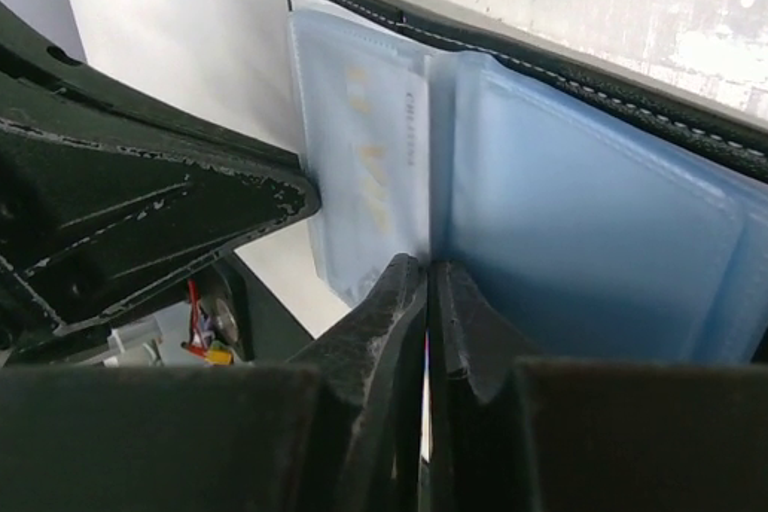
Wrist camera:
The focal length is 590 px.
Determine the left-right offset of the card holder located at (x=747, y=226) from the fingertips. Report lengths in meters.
0.048 m right
